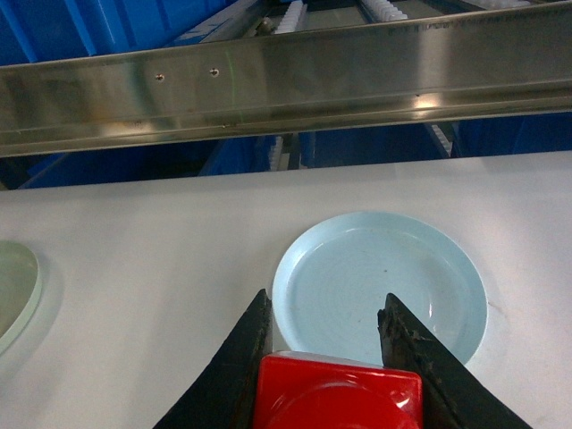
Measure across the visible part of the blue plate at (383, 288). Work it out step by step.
Physical span: about 18.5 cm
Opposite edges: (273, 288), (483, 288)
Span in pixels = 483 - 273 = 210 px
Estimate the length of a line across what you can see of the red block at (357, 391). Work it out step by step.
Physical span: about 3.3 cm
Opposite edges: (256, 391), (422, 391)
Span in pixels = 422 - 256 = 166 px
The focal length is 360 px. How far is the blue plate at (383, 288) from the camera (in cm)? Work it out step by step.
Depth = focal length * physical span / span in pixels = 360 * 18.5 / 210 = 31.7 cm
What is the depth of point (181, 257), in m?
0.395
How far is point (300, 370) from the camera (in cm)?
7.0
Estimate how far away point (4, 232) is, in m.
0.459
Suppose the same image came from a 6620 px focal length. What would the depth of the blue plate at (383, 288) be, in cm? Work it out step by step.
Depth = focal length * physical span / span in pixels = 6620 * 18.5 / 210 = 583.2 cm
